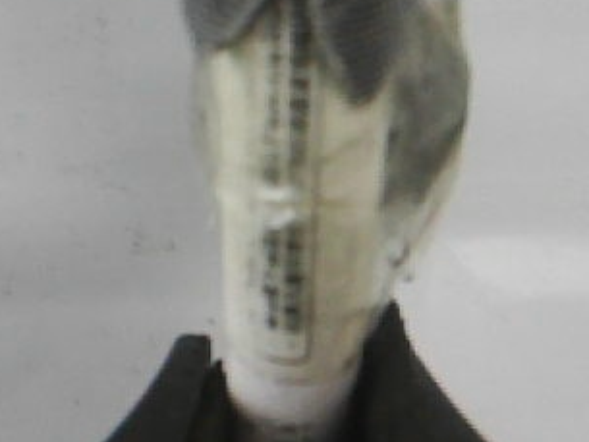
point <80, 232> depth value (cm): 17.7
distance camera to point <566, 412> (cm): 20.4
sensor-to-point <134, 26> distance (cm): 15.3
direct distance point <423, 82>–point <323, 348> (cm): 3.1
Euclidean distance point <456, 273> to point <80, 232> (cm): 7.2
